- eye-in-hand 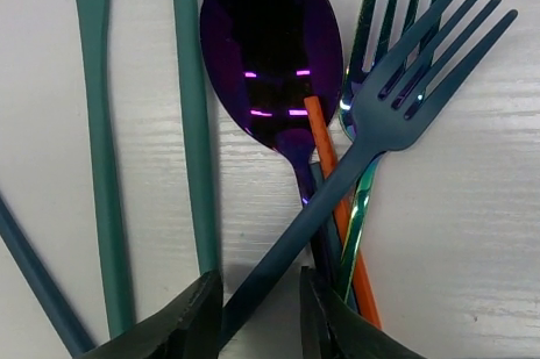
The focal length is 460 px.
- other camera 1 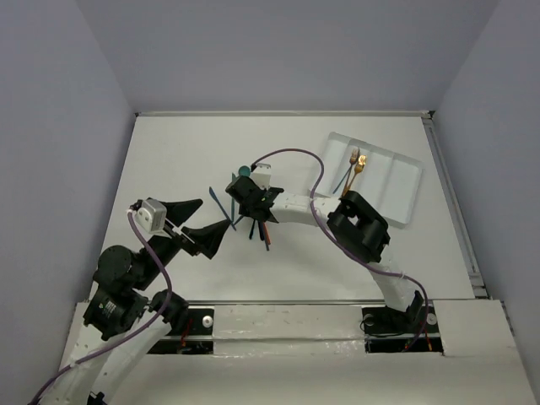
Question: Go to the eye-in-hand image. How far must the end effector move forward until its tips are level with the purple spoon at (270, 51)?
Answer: 3.9 centimetres or so.

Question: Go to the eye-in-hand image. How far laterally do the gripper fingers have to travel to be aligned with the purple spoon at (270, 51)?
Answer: Something like 0.4 centimetres right.

